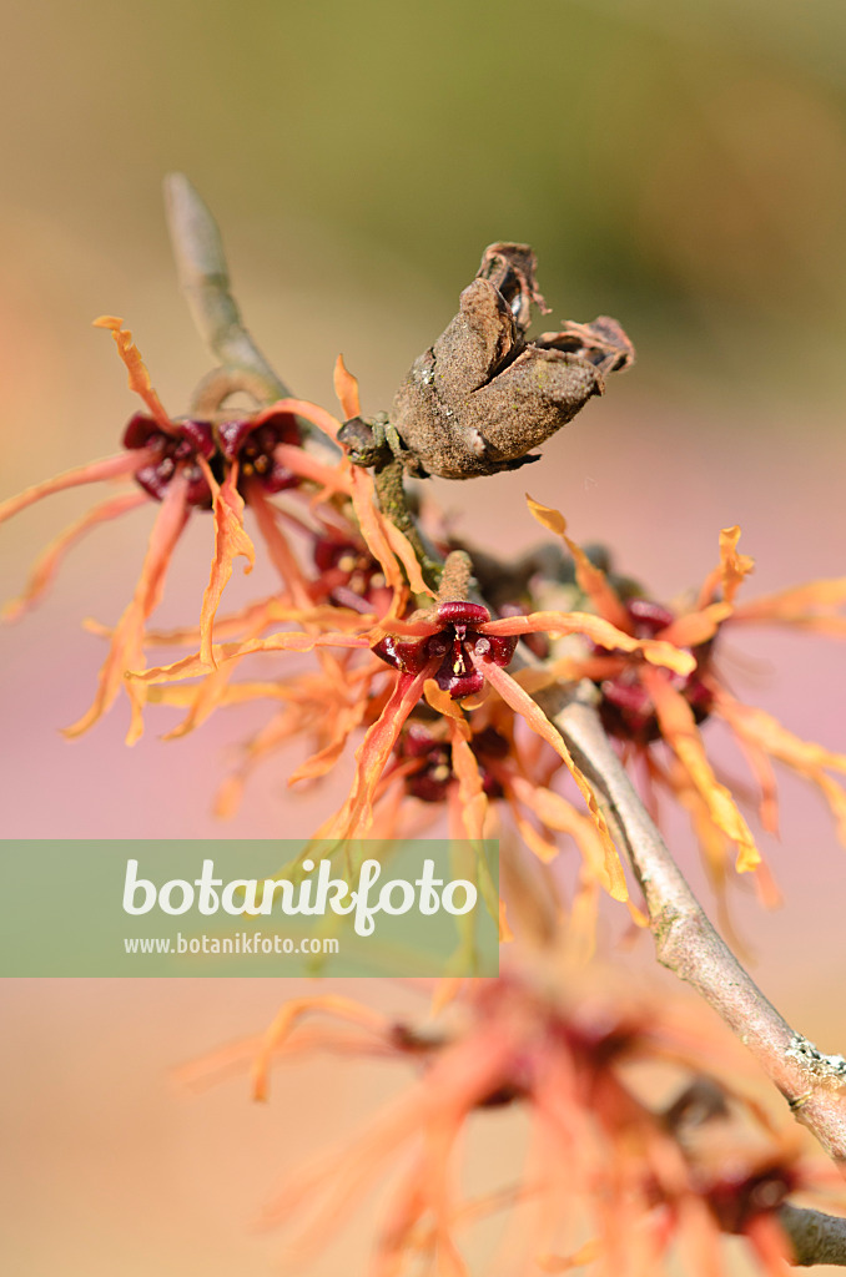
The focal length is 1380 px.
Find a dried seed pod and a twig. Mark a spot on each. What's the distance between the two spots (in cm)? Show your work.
Dried seed pod: at (499, 377), depth ~ 6.4 cm
Twig: at (211, 284), depth ~ 8.4 cm
Offset across the image ~ 1.9 cm
Depth offset = 8.4 - 6.4 = 2.0 cm
Distance = sqrt(offset across the image**2 + depth offset**2) = sqrt(1.9**2 + 2.0**2) = 2.8 cm
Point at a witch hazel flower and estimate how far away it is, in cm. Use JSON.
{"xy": [451, 686], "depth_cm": 7.0}
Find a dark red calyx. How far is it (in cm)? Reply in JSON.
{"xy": [633, 693], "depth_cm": 8.0}
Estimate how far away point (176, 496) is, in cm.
8.0
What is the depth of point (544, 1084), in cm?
9.3
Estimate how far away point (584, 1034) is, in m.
0.10
